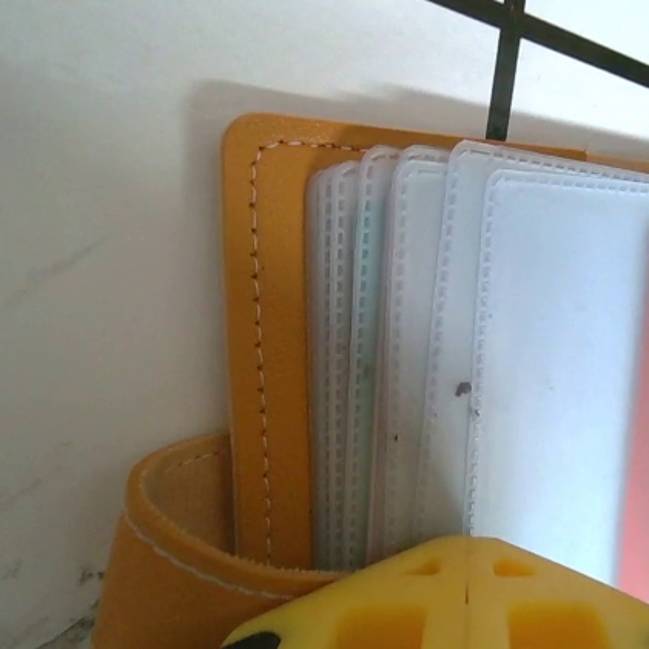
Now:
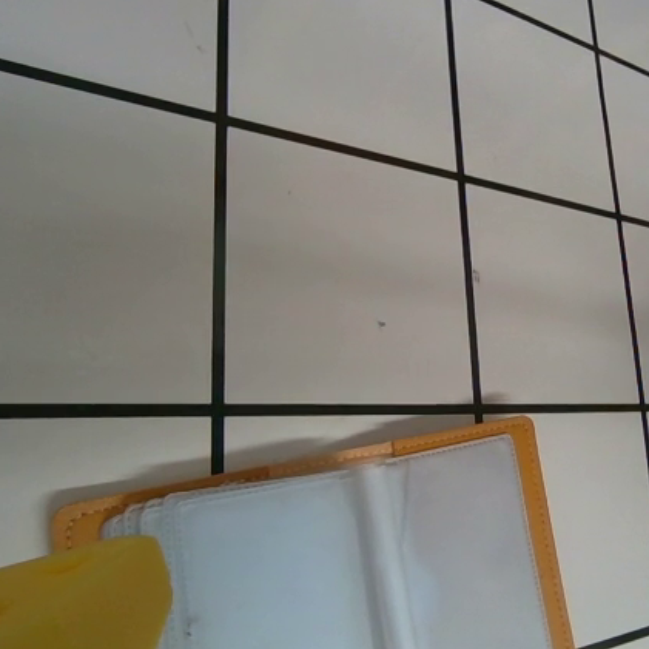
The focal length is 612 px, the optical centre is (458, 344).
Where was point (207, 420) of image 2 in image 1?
[493, 34]
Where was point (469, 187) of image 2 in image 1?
out of view
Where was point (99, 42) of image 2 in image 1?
out of view
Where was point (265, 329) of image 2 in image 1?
out of view
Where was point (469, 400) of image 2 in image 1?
out of view
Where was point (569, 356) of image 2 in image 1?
out of view
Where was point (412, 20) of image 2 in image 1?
out of view
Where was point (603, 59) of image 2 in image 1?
out of view
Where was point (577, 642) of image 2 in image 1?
out of view
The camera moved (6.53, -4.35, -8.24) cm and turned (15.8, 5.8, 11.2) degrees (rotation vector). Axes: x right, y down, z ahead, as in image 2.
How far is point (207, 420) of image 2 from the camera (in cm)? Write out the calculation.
Match in image 1: (493, 34)
Lens distortion: small
With the camera's turn undone = (493, 34) rotated by (-15.8, -5.8, -11.2) degrees = (391, 228)
Disparity in y = 228 - 420 = -192 px
Pixels from centre = 228 - 344 = -116 px
Depth = (focal length · move down - pixels from centre · move ahead) / disparity = (612 · (-4.35) - (-116) · (-8.24)) / (-192) = (-2662.2 - 955.84) / (-192) = -3618.04 / (-192) = 18.8 cm
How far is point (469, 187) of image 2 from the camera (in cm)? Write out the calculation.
Match in image 1: out of view, so can't triangulate
Depth ≈ 26.5 cm
